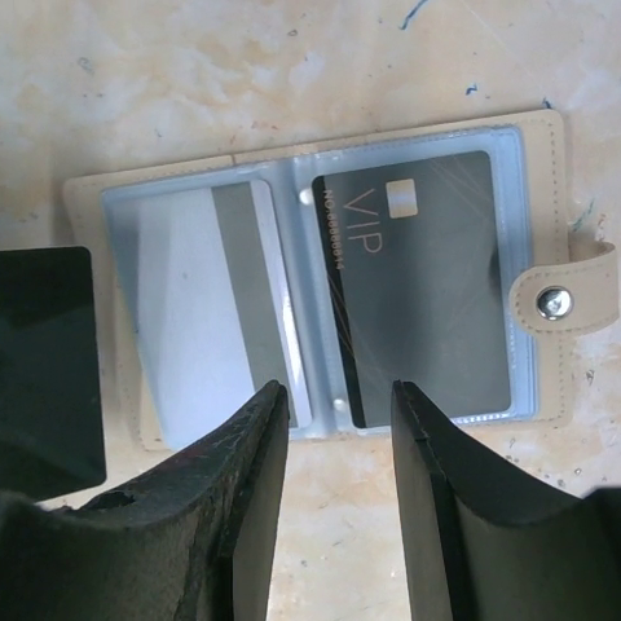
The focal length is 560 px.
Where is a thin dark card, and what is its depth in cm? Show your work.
Pixel: (406, 214)
Edge pixels: (333, 305), (500, 279)
Span in the image = √((500 - 333)² + (305 - 279)²) = 169 px
Actual span ≈ 5.3 cm
Distance from the camera = focal length · actual span / span in the image = 560 · 5.3 / 169 = 17.6 cm
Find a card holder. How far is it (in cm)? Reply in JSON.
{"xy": [320, 264], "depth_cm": 17.9}
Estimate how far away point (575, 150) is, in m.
0.170
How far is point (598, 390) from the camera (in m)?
0.191
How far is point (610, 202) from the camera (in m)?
0.173
